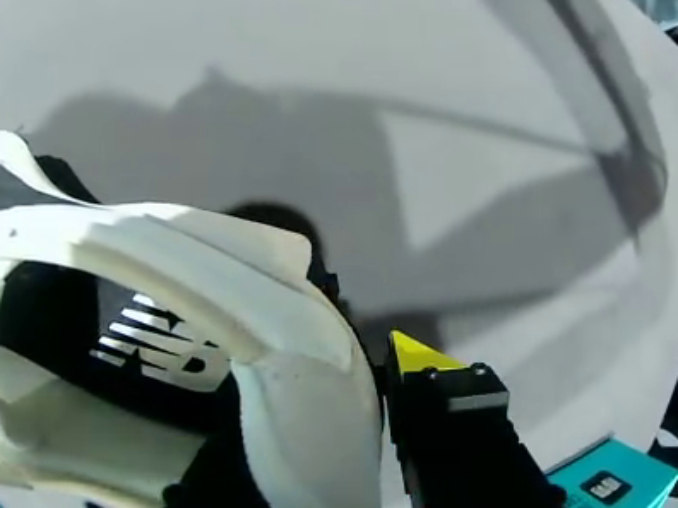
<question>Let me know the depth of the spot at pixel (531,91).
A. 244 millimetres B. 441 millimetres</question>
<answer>A. 244 millimetres</answer>
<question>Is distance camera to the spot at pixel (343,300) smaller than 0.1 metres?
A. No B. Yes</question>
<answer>A. No</answer>
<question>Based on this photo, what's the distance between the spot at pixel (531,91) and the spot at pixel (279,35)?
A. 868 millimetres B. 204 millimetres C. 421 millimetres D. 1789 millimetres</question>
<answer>B. 204 millimetres</answer>
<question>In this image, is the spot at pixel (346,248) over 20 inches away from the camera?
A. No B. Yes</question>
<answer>A. No</answer>
